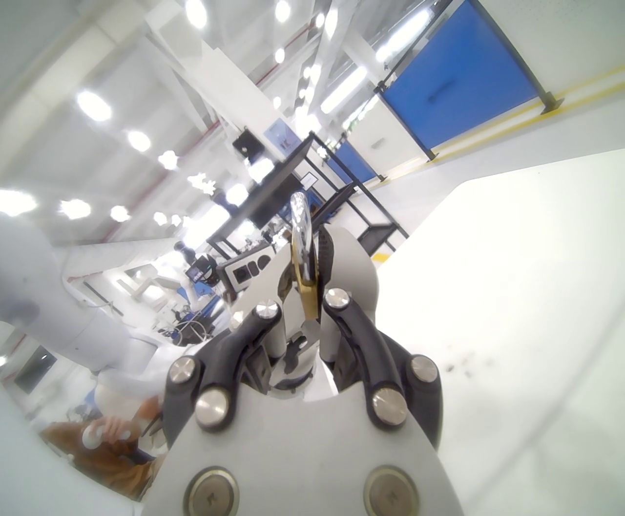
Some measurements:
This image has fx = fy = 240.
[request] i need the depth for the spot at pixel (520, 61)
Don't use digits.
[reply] One hundred sixty-one centimetres.
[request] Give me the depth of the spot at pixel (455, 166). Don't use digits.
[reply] Two hundred thirty centimetres.
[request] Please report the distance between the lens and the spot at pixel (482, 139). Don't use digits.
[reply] Two hundred twenty-one centimetres.
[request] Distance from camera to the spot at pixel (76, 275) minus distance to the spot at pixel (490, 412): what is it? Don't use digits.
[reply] Three hundred fifty-seven centimetres.
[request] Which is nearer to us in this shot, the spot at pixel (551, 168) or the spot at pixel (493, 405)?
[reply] The spot at pixel (493, 405).
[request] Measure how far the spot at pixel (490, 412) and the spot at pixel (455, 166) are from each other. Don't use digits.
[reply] Two hundred sixty-four centimetres.
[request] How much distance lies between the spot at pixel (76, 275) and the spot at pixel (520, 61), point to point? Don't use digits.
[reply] Six hundred twenty-three centimetres.
